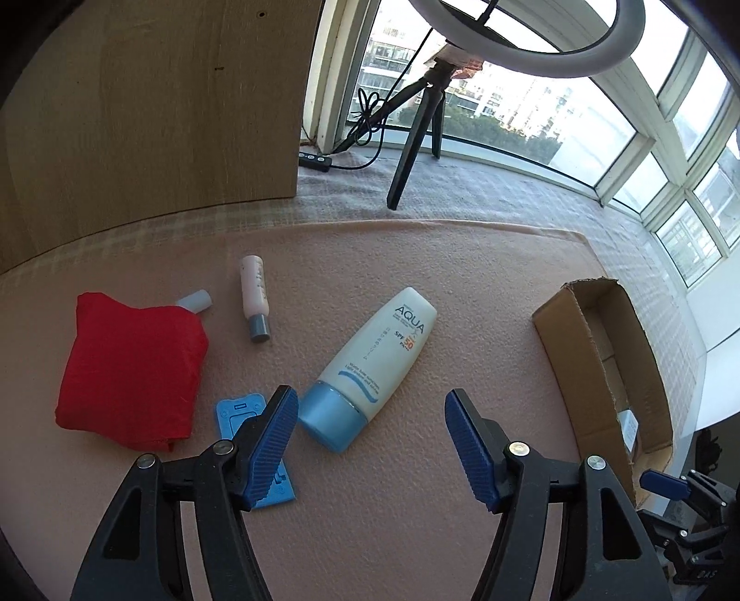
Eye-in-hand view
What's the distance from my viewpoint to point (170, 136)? About 17.8 cm.
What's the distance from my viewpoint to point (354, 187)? About 31.4 cm.
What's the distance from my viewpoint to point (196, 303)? About 18.5 cm.
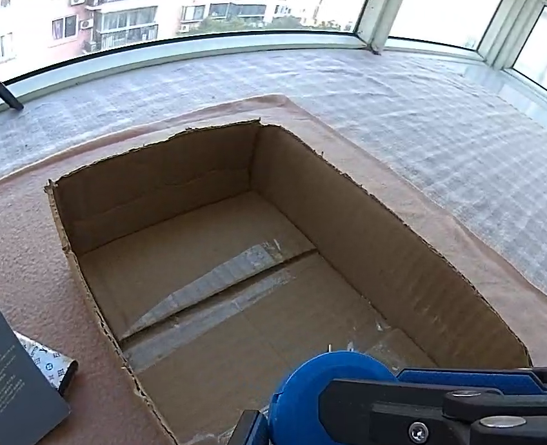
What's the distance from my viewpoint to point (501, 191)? About 42.7 cm.
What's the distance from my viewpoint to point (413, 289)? About 21.2 cm.
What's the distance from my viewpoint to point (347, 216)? About 24.1 cm.
